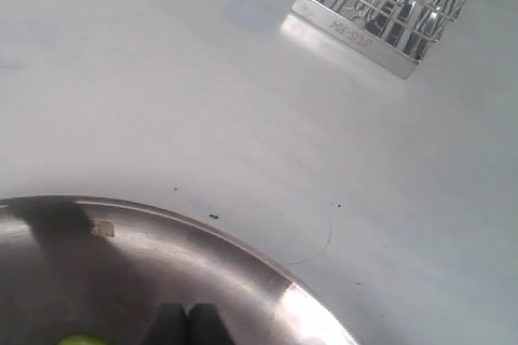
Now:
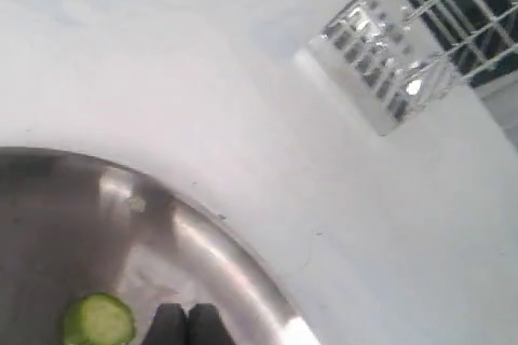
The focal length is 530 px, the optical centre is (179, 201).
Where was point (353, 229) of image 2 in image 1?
[381, 188]
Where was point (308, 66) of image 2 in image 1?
[296, 31]
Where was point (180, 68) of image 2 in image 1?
[144, 78]
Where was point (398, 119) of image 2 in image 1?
[420, 55]
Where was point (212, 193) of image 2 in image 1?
[197, 195]
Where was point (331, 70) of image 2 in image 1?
[326, 27]
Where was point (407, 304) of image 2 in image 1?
[468, 254]
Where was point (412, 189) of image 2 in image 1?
[453, 124]
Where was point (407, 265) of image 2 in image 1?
[460, 211]
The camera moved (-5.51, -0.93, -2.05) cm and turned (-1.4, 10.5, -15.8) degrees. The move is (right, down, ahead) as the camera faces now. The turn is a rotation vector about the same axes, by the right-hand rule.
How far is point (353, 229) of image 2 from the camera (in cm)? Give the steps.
Same point in image 1: (381, 188)
Lens distortion: small
Corrected for the turn = (381, 188) rotated by (1.4, -10.5, 15.8) degrees = (275, 216)
Parallax in x = 275 - 353 = -78 px
Pixels from centre = 275 - 179 = 96 px
Depth = (focal length * move right - pixels from centre * move ahead) / parallax = (530 * (-5.51) - 96 * (-2.05)) / (-78) = (-2920.3 - (-196.8)) / (-78) = -2723.5 / (-78) = 34.9 cm
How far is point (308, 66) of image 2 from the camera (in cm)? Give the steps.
Same point in image 1: (296, 31)
Lens distortion: small
Corrected for the turn = (296, 31) rotated by (1.4, -10.5, 15.8) degrees = (241, 47)
Parallax in x = 241 - 308 = -67 px
Pixels from centre = 241 - 179 = 62 px
Depth = (focal length * move right - pixels from centre * move ahead) / parallax = (530 * (-5.51) - 62 * (-2.05)) / (-67) = (-2920.3 - (-127.1)) / (-67) = -2793.2 / (-67) = 41.7 cm
